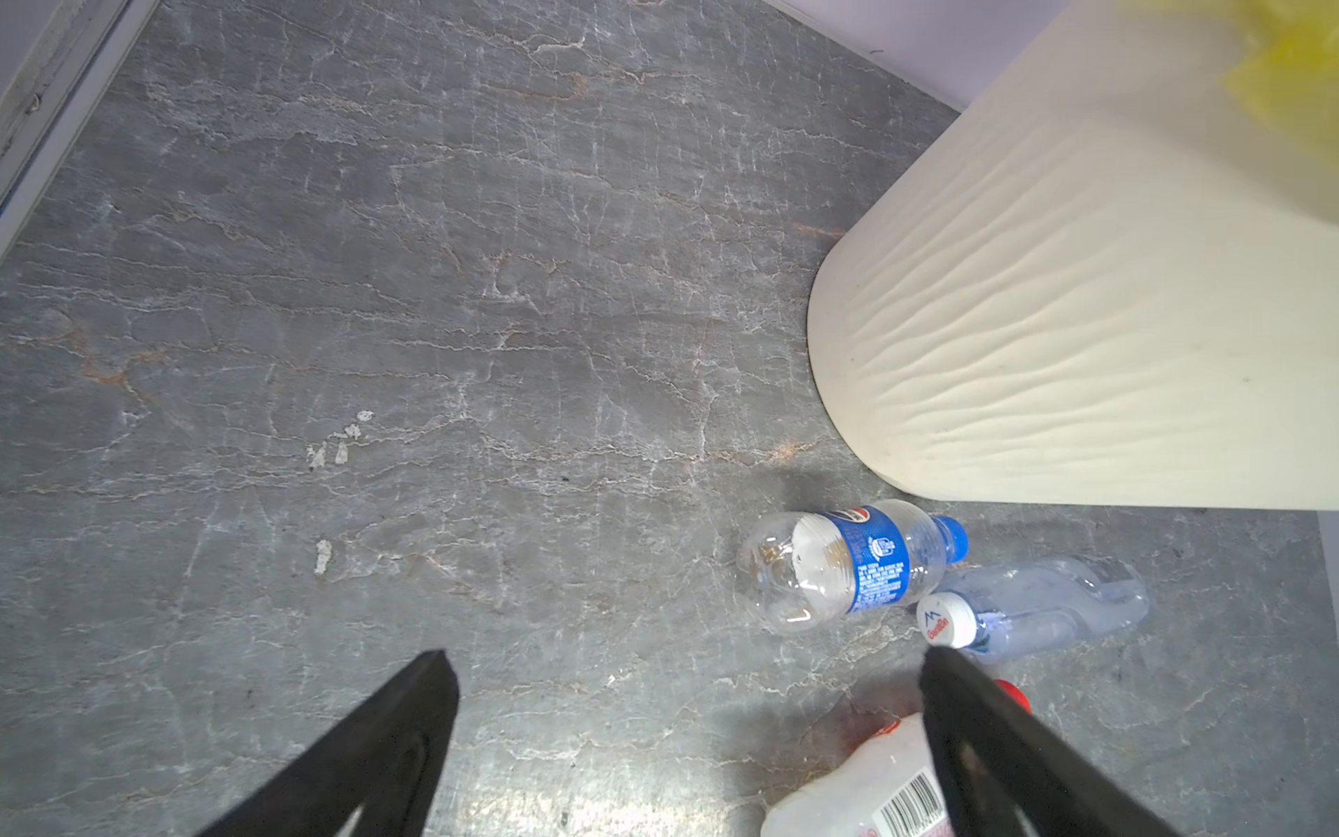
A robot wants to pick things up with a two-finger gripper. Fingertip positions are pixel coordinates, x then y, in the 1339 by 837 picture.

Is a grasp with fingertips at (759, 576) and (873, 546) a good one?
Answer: No

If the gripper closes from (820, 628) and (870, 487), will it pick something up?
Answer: No

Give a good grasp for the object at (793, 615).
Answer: [[811, 484], [846, 638]]

